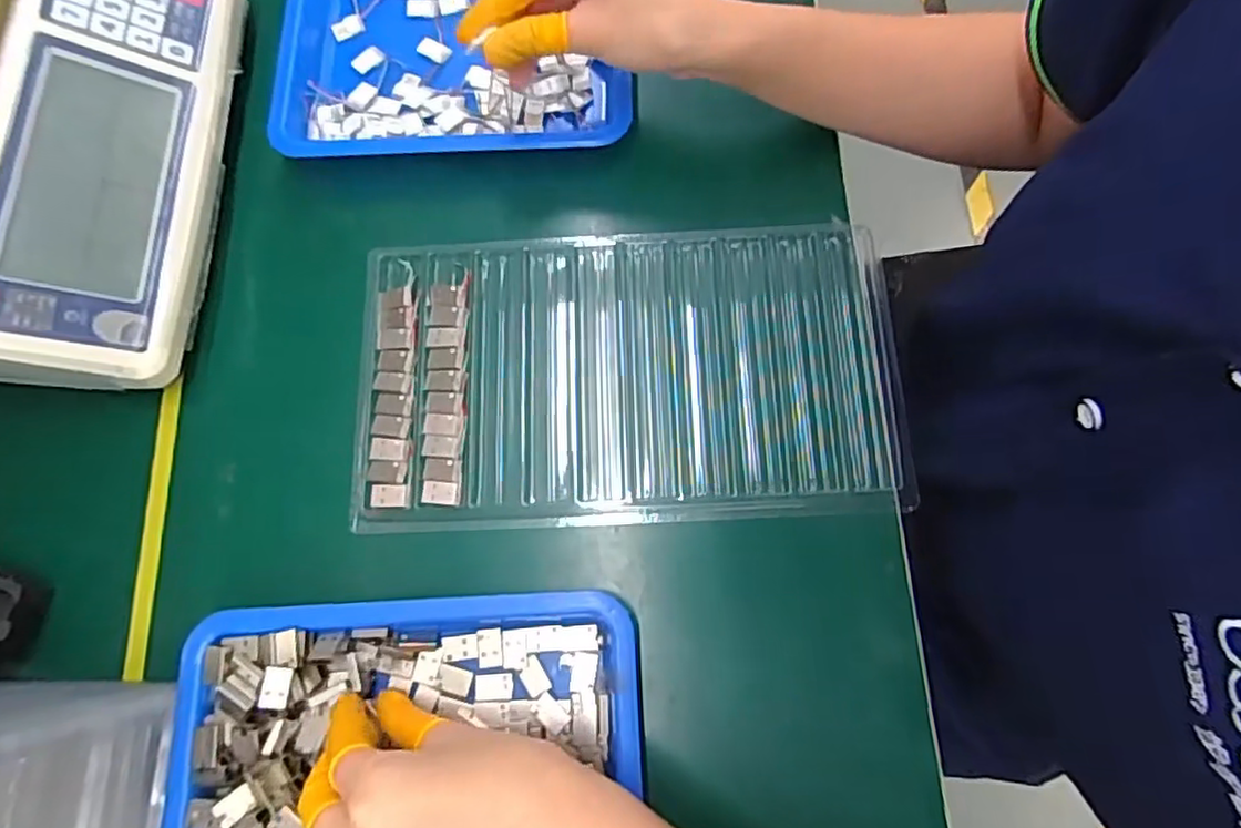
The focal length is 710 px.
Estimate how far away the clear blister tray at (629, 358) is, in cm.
39.3
